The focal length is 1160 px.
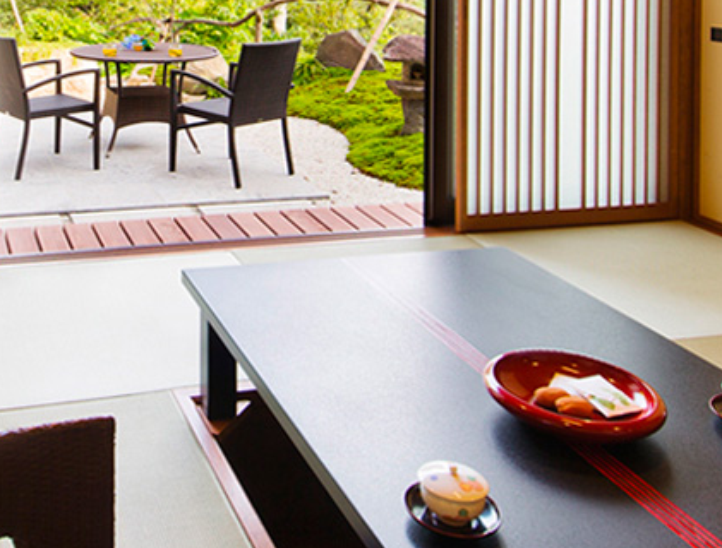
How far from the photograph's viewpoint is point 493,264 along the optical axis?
330 centimetres

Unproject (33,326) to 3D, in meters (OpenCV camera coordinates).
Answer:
(-1.13, 0.18, 3.98)

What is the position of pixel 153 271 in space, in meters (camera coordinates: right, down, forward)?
(-0.84, -0.01, 4.65)

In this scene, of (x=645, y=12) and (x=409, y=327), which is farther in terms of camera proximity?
(x=645, y=12)

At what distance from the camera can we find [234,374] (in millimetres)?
3133

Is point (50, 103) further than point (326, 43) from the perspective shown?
No

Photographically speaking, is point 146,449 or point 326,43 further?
point 326,43

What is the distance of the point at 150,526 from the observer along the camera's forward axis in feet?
8.61

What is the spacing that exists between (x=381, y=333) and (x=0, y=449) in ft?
3.83

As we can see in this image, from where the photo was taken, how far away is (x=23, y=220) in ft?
19.5

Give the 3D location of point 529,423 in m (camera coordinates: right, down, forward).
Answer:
(0.29, 0.26, 2.06)

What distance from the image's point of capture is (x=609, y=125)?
219 inches

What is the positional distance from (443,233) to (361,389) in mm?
3028

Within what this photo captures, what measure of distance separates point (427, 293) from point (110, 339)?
133 centimetres

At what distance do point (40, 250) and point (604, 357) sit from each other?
3.17 metres

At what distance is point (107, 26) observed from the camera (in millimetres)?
10811

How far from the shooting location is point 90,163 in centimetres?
723

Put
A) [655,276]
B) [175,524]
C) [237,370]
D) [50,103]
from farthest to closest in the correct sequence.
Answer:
[50,103], [655,276], [237,370], [175,524]

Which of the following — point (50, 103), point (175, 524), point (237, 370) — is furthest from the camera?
point (50, 103)

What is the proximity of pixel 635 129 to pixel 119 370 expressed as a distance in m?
3.05

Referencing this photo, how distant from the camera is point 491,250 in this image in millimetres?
3477

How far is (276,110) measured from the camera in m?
6.75

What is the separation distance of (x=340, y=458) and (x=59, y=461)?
0.49m
